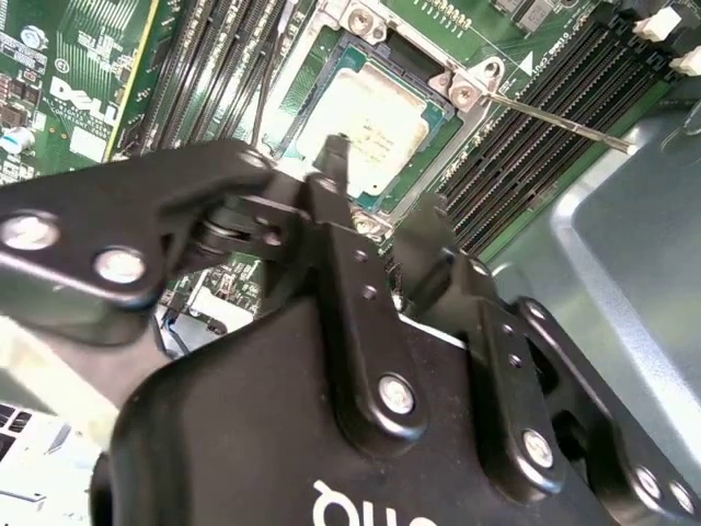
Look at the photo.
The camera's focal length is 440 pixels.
Report the depth value at point (424, 128). Reply in plain English.
The image puts point (424, 128) at a depth of 17.1 cm.
how far between point (652, 484) and point (370, 180)
Reply in plain English.
Straight-line distance, point (652, 484) to point (370, 180): 13.6 cm.
What's the depth of point (684, 77) in this frame? Reply in plain English.
From the look of it, point (684, 77) is 15.1 cm from the camera.
the depth at point (531, 465)? Reply in plain English.
The image puts point (531, 465) at a depth of 6.8 cm.
which is nearer, point (652, 484) or point (439, 495)
Reply in plain English.
In the comparison between point (652, 484) and point (439, 495), the closer to the camera is point (439, 495).
